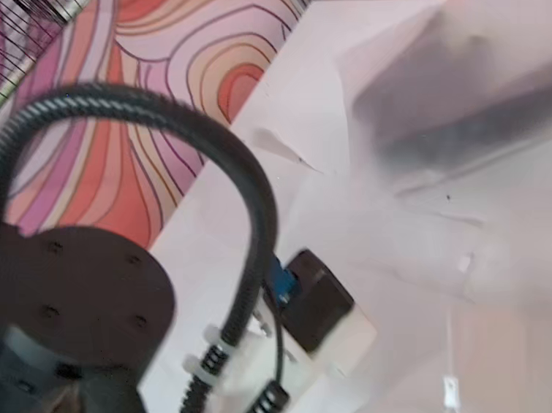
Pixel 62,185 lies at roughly 65 centimeters from the camera.
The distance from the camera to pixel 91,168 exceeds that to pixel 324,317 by 43 centimeters.
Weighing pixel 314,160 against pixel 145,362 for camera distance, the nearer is pixel 145,362.
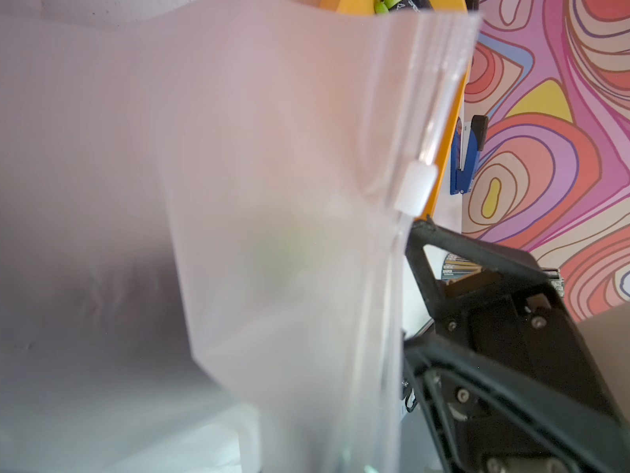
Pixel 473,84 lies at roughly 65 centimeters from the camera.
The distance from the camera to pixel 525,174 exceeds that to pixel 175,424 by 40 centimeters.
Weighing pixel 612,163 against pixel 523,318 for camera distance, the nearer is pixel 523,318.
